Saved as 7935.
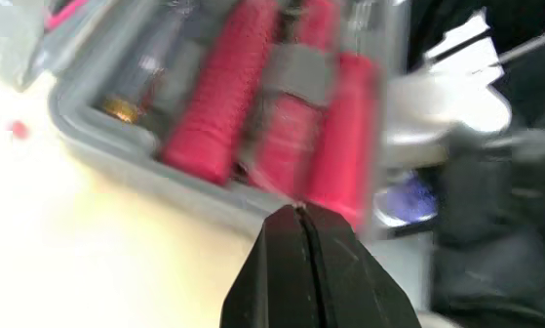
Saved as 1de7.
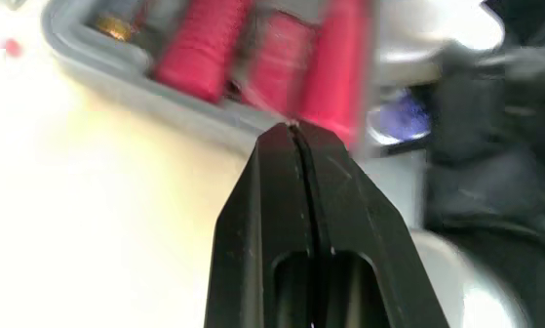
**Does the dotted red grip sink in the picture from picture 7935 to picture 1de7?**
No

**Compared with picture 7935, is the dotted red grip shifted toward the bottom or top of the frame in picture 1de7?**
Top

